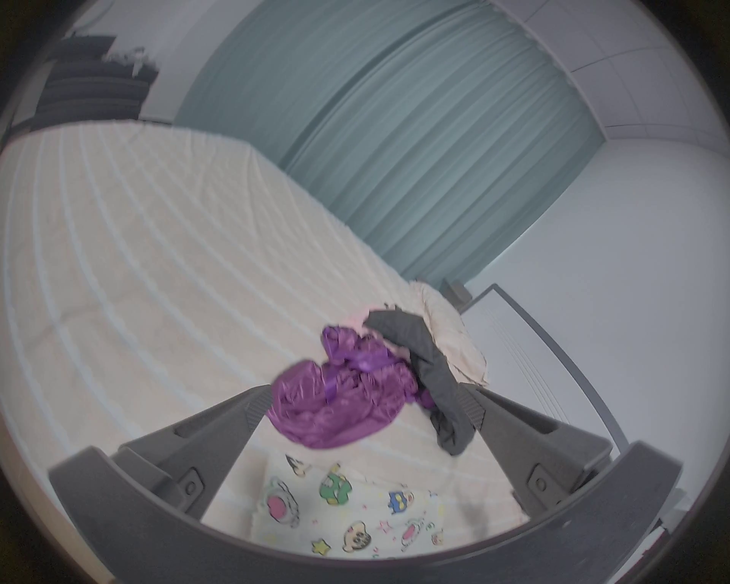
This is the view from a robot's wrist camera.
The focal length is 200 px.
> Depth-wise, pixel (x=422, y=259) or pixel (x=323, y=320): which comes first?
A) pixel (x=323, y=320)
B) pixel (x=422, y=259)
A
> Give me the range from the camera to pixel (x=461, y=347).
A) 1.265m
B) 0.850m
B
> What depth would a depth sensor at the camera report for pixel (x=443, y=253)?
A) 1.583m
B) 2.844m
A
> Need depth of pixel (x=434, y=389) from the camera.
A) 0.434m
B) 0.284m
A
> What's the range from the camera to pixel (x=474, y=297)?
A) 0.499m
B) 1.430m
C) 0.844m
B
